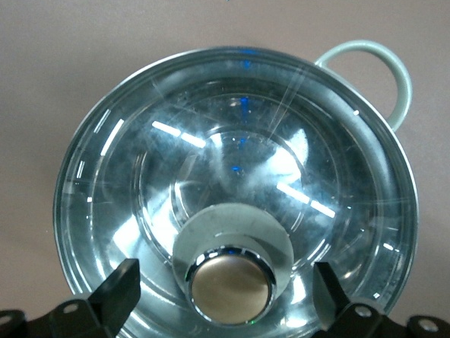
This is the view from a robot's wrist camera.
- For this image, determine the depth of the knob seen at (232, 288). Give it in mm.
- About 135 mm.
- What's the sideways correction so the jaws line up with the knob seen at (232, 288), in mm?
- Roughly 4 mm to the right.
